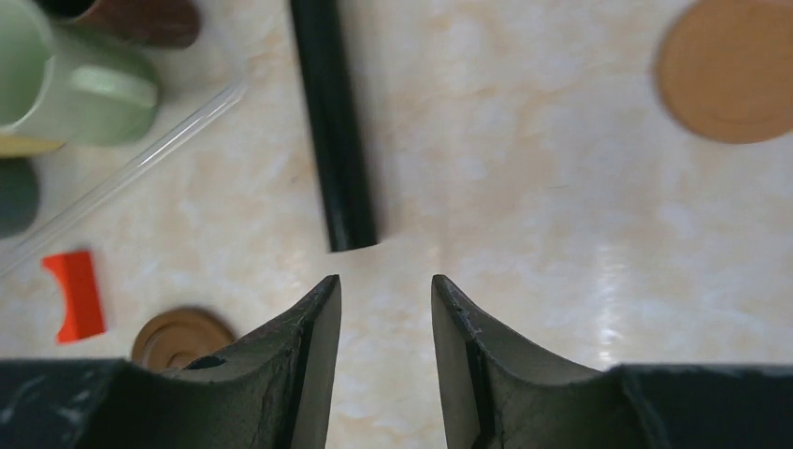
- distance, fingertips to the tan coaster at (725,63): 240mm
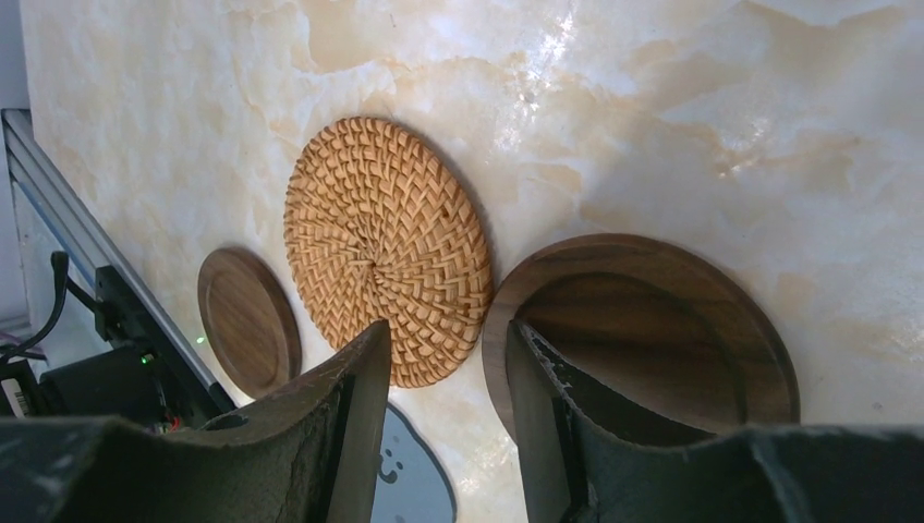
- distance, fingertips to the woven coaster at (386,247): 47mm
